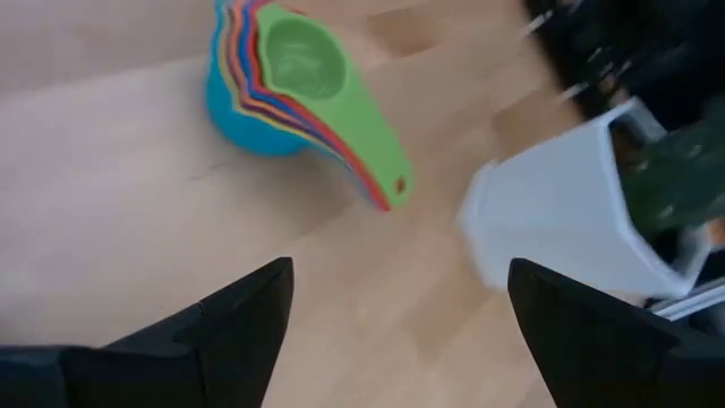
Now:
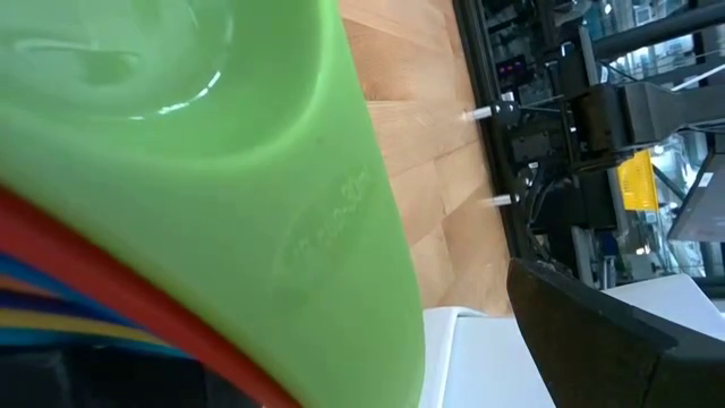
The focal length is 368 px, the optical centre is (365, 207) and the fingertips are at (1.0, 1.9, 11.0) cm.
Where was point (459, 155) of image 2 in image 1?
[511, 66]
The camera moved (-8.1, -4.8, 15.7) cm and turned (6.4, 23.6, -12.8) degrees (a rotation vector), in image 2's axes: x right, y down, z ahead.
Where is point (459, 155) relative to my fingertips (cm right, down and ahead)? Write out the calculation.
Same point in image 1: (511, 66)
Lens distortion: small
Without the rotation = (511, 66) rotated by (-6.4, -23.6, 12.8) degrees = (371, 136)
Parallax in x = 371 − 459 = -88 px
Pixels from centre = 371 − 365 = 6 px
Depth = (focal length × move right − pixels from centre × move ahead) / parallax = (368 × (-8.1) − 6 × 15.7) / (-88) = (-2980.8 − 94.2) / (-88) = -3075 / (-88) = 34.9 cm
Right of the camera = (x − centre x) × depth / focal length = (459 − 365) × 34.9 / 368 = 8.9 cm
Down from the camera = (y − centre y) × depth / focal length = (155 − 207) × 34.9 / 368 = -4.9 cm
From the fingertips = (right, down, depth) − fingertips = (8.9, -4.9, 34.9) − (1.0, 1.9, 11.0) = (7.9, -6.8, 23.9) cm
Would the fingertips close on that exact spot? no
